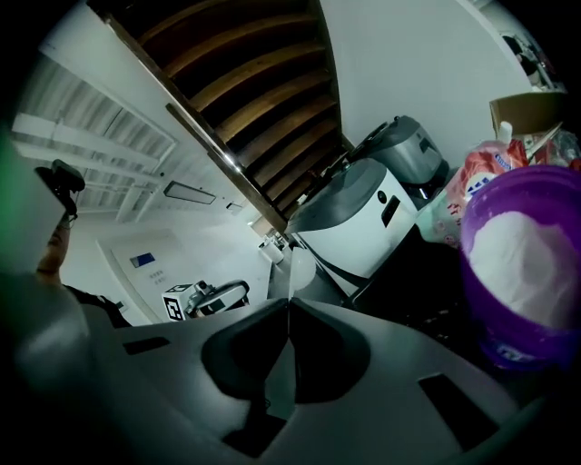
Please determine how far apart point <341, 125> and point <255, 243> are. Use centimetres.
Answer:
412.1cm.
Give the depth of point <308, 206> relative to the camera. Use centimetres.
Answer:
59.6cm.
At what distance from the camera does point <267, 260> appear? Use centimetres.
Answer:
457.7cm.
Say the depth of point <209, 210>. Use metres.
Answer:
3.454m.
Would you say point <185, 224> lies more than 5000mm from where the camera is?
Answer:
No.
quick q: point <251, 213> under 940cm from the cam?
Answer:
Yes.
